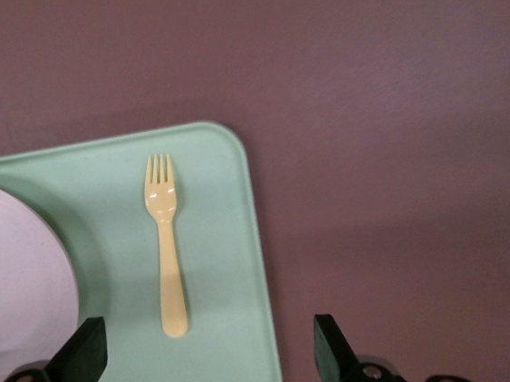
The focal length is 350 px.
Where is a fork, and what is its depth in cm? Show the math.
Pixel: (168, 246)
Edge pixels: (155, 154), (176, 337)
Apparent size = √((176 - 155)² + (337 - 154)²) = 184 px
Actual size ≈ 15.5 cm
Depth = focal length · actual size / apparent size = 350 · 15.5 / 184 = 29.5 cm
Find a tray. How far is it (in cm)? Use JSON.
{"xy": [223, 246], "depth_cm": 28.8}
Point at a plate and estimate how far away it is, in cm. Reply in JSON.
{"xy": [5, 273], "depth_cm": 29.0}
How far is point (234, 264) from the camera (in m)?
0.290
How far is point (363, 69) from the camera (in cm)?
26.9
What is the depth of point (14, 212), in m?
0.277
